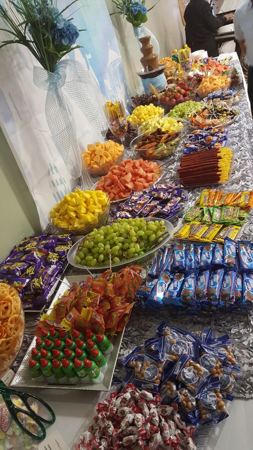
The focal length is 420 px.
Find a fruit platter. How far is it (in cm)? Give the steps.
Location: (120, 244)
Opposite edges: (68, 259), (172, 228)
Size in pixels = sqrt((172 - 68)**2 + (259 - 228)**2) = 109 px
Actual size ~ 40.4 cm
Depth = focal length * actual size / size in pixels = 420 * 40.4 / 109 = 155.7 cm
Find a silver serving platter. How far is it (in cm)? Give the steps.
Location: (110, 359)
Opposite edges: (47, 387), (87, 276)
Size in pixels = sqrt((87 - 47)**2 + (387 - 276)**2) = 118 px
Actual size ~ 35.2 cm
Depth = focal length * actual size / size in pixels = 420 * 35.2 / 118 = 125.3 cm
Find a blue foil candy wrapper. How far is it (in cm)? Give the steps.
Location: (215, 286)
Opposite edges: (211, 302), (219, 268)
Size in pixels = sqrt((219 - 211)**2 + (302 - 268)**2) = 35 px
Actual size ~ 10.8 cm
Depth = focal length * actual size / size in pixels = 420 * 10.8 / 35 = 129.6 cm
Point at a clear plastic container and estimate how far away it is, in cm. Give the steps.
Location: (157, 150)
Opposite edges: (131, 149), (178, 144)
Size in pixels = sqrt((178 - 131)**2 + (149 - 144)**2) = 47 px
Actual size ~ 25.6 cm
Depth = focal length * actual size / size in pixels = 420 * 25.6 / 47 = 228.8 cm
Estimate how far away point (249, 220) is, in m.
1.597
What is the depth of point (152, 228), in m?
1.578
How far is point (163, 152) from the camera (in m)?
2.261
